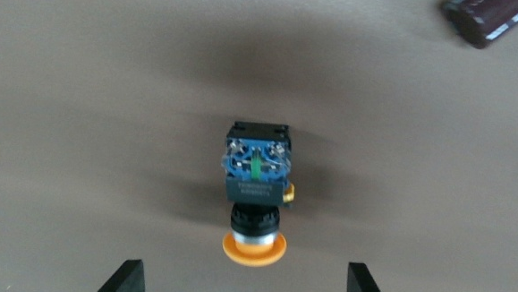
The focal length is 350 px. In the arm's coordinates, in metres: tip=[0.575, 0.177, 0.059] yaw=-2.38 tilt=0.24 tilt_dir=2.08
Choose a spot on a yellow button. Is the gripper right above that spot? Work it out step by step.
Yellow button: at (255, 196)
Where the gripper would land: (255, 227)
Gap right in the picture ≈ 0.000 m
Gap up in the picture ≈ 0.019 m
Picture right, in the arm's axes = (cos(yaw), sin(yaw)) = (cos(-2.38), sin(-2.38)) = (-0.724, -0.690)
Picture up, in the arm's axes = (-sin(yaw), cos(yaw)) = (0.690, -0.724)
Move = gap right × picture right + gap up × picture up = 0.000 × (-0.724, -0.690) + 0.019 × (0.690, -0.724) = (0.013, -0.014) m
Goal = tip + move = (0.575, 0.177) + (0.013, -0.014) = (0.588, 0.163) m
Length of the move = √(0.013² + (-0.014)²) = 0.019 m
Lined up (within 0.02 m)? 0.019 < 0.02, so yes
